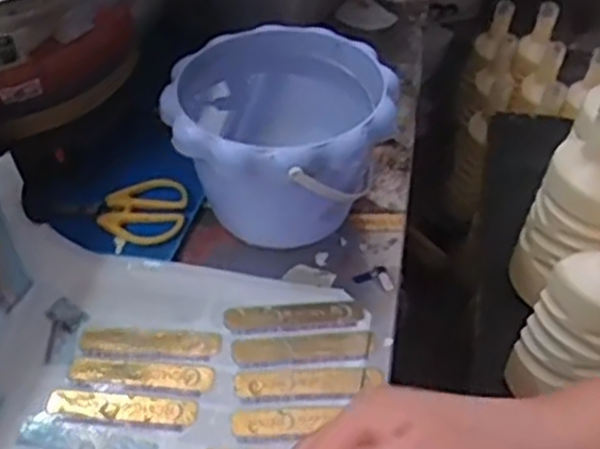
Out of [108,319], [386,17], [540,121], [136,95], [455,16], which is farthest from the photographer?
[455,16]

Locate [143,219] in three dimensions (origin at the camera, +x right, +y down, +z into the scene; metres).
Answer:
(-0.117, -0.004, 0.583)

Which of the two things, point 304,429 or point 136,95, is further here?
point 136,95

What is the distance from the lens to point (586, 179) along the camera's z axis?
0.746m

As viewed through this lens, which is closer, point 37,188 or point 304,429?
point 304,429

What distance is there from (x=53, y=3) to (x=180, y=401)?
0.865 ft

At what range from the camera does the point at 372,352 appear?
0.512m

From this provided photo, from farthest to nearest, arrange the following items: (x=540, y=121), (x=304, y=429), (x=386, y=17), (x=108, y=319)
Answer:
(x=540, y=121) > (x=386, y=17) > (x=108, y=319) > (x=304, y=429)

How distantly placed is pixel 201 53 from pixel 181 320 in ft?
0.627

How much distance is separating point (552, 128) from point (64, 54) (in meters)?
0.763

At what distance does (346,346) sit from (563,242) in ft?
1.191

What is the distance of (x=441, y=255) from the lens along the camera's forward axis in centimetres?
135.0

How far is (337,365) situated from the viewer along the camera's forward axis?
1.647 ft

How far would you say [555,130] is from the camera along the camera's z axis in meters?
1.063

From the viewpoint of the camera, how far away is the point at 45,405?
48.0 cm

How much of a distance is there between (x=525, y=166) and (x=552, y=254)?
10.28 inches

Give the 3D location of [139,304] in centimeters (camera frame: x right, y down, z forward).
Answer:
(-11.2, 5.6, 54.2)

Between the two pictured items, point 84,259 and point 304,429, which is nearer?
point 304,429

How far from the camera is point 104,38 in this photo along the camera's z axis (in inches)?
20.36

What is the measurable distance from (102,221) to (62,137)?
0.075m

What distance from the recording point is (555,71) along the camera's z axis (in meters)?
1.336

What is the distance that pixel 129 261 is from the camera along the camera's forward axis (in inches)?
22.11

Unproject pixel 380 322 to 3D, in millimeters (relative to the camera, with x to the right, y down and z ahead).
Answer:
(54, 66, 527)
